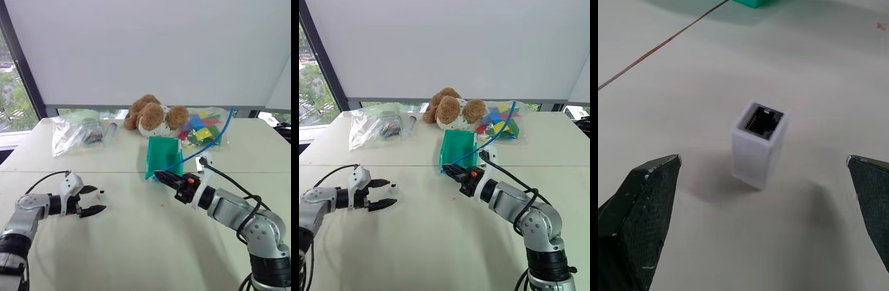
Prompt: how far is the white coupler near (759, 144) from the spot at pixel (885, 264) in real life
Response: 2.2 inches

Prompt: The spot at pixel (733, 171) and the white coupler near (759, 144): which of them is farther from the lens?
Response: the spot at pixel (733, 171)

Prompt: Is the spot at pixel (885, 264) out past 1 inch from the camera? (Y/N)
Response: Y

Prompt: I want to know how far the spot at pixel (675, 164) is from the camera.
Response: 3.7 inches

